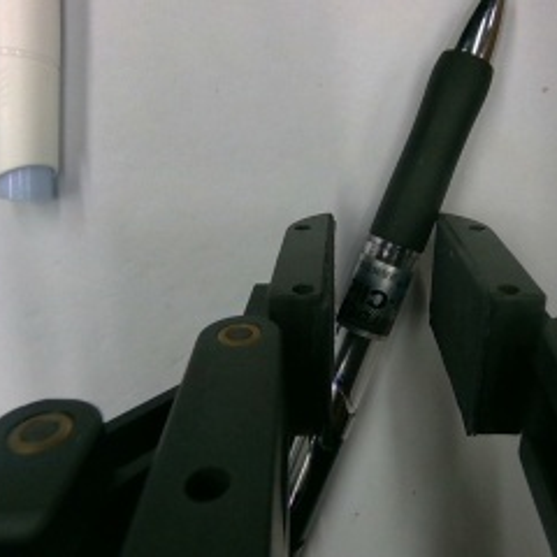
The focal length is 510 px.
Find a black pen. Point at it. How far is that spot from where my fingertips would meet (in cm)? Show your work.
Where the fingertips would meet: pixel (395, 287), depth ≈ 11.2 cm
Black pen: pixel (458, 87), depth ≈ 10.0 cm
Ahead = object depth - fingertip depth = 10.0 - 11.2 = -1.2 cm
Right of the fingertips ≈ 1.2 cm
Down from the fingertips ≈ -4.0 cm
Total distance = √(ahead² + right² + down²) = √((-1.2)² + 1.2² + (-4.0)²) = 4.3 cm
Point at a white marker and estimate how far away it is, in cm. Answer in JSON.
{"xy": [17, 152], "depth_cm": 10.4}
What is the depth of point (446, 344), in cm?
9.1
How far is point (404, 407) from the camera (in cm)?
11.7
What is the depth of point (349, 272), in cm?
10.8
